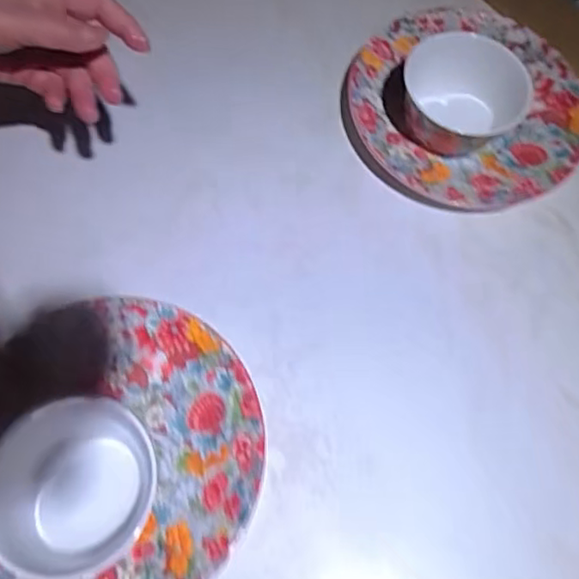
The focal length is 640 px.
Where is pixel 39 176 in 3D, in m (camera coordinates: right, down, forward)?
(-0.216, -0.098, 0.542)

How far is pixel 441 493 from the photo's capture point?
473 millimetres

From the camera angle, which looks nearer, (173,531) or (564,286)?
(173,531)

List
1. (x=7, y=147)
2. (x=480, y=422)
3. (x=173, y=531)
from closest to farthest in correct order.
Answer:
1. (x=173, y=531)
2. (x=480, y=422)
3. (x=7, y=147)

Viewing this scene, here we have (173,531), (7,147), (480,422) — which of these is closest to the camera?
(173,531)

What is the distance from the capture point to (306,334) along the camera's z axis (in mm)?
508

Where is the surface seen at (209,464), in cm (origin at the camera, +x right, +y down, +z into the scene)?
(-5.5, 11.8, 45.4)

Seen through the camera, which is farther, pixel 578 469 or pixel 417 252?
pixel 417 252

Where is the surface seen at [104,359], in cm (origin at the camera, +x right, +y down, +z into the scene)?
(-13.5, 5.0, 47.4)

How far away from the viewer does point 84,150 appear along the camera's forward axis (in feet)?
1.815

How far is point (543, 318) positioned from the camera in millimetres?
512

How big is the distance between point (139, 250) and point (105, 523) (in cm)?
21.0

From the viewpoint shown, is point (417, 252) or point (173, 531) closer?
point (173, 531)

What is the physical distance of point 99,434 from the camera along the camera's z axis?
441mm

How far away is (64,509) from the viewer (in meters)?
0.427

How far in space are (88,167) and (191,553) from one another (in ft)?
1.040

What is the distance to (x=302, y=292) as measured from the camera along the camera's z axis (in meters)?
0.525

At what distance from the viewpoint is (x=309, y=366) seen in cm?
49.7

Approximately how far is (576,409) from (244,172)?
0.323m

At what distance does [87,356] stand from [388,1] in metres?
0.493

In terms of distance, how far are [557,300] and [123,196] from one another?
366mm

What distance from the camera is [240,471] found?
446mm

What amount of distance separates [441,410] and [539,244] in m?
0.159
